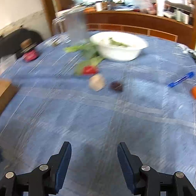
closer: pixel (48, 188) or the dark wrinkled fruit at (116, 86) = pixel (48, 188)
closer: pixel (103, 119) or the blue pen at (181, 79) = pixel (103, 119)
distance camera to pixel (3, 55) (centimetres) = 85.7
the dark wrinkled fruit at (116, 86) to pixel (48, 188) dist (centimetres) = 20.2
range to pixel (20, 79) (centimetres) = 32.8
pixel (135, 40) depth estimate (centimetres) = 32.5
